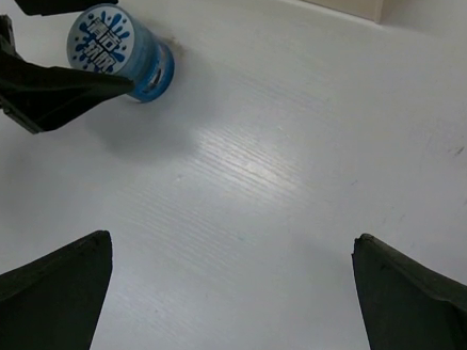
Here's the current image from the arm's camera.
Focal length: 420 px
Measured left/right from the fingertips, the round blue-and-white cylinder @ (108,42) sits 0.105 m left.
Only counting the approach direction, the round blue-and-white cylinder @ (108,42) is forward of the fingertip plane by 0.216 m.
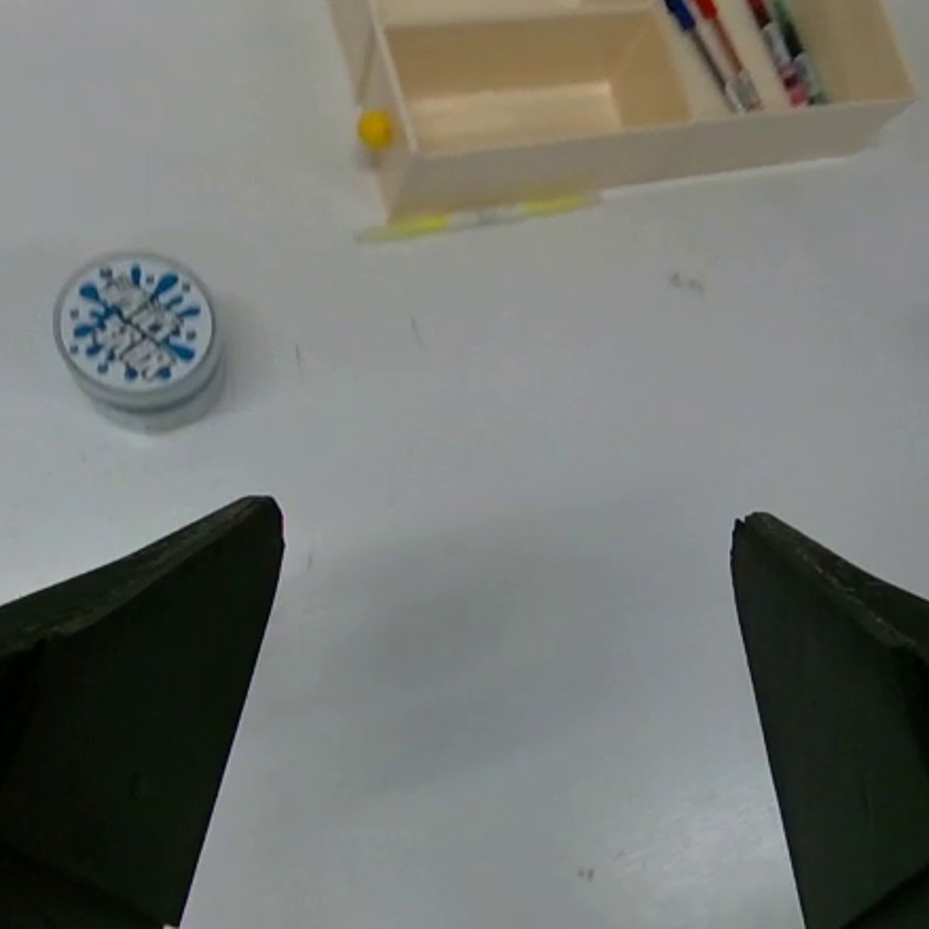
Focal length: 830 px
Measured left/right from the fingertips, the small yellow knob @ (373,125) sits 0.080 m left.
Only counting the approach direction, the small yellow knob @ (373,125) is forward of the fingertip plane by 0.307 m.
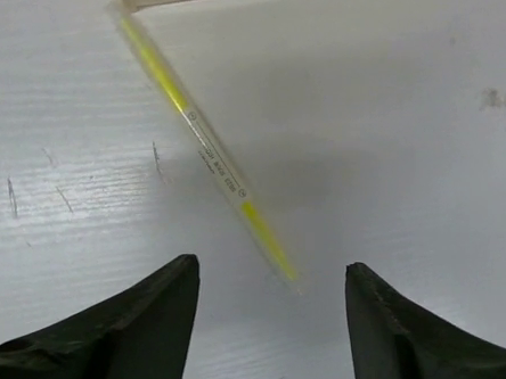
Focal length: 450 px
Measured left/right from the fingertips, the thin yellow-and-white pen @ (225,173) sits 0.024 m left.
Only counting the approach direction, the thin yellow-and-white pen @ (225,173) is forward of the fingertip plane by 0.067 m.
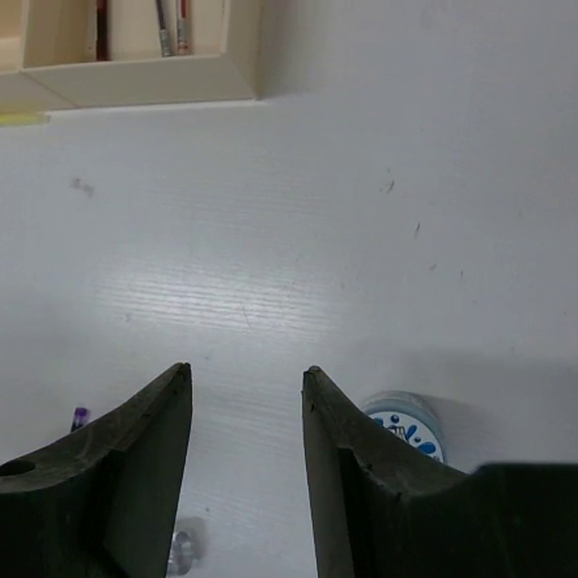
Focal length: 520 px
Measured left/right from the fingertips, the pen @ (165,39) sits 0.079 m left.
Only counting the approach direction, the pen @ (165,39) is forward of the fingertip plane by 0.357 m.
